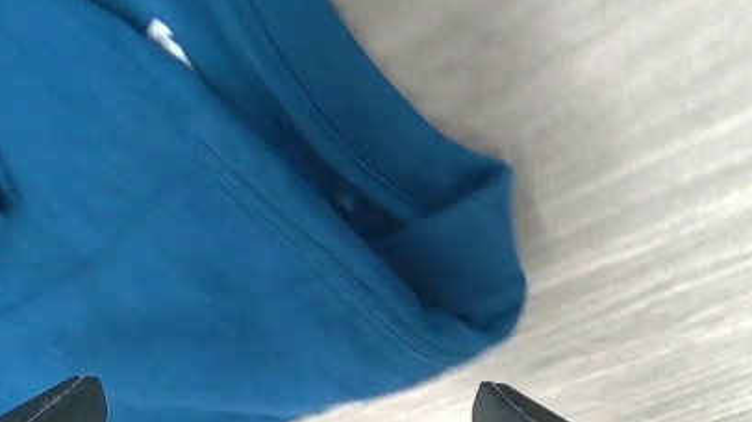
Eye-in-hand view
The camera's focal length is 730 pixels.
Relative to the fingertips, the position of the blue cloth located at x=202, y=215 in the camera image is higher.
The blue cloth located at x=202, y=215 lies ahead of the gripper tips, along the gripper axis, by 6.7 cm.
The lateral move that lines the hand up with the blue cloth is 2.4 cm to the left.
